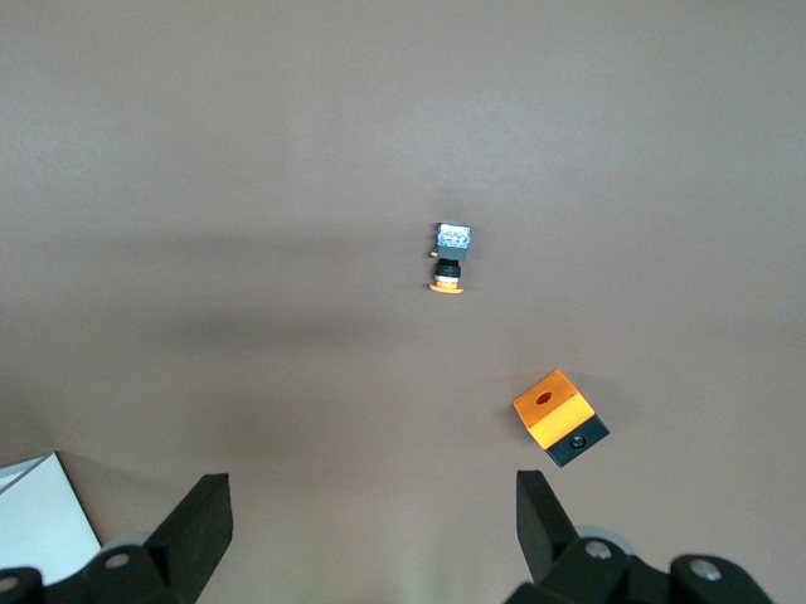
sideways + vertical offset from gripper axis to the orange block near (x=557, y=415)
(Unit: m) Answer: It's 0.181 m right and 0.106 m down in the gripper's frame.
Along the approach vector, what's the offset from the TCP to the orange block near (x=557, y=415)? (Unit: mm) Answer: Roughly 361 mm ahead of the tips.
